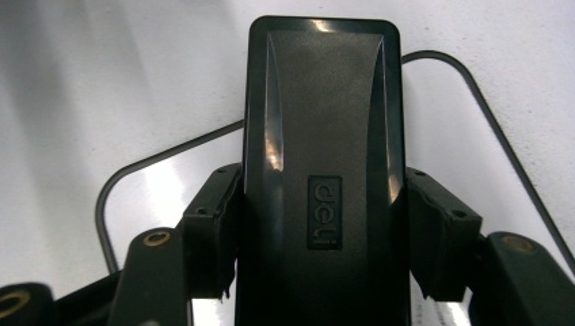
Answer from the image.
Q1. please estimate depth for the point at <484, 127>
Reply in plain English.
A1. In camera coordinates, the point at <484, 127> has a depth of 12.0 centimeters.

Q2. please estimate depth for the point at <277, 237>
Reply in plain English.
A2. In camera coordinates, the point at <277, 237> has a depth of 7.4 centimeters.

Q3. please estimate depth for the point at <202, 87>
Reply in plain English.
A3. In camera coordinates, the point at <202, 87> has a depth of 12.7 centimeters.

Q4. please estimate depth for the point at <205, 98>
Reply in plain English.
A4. In camera coordinates, the point at <205, 98> has a depth of 12.6 centimeters.

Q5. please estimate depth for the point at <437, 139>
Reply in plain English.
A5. In camera coordinates, the point at <437, 139> has a depth of 11.9 centimeters.

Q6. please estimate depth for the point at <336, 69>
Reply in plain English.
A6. In camera coordinates, the point at <336, 69> has a depth of 8.3 centimeters.

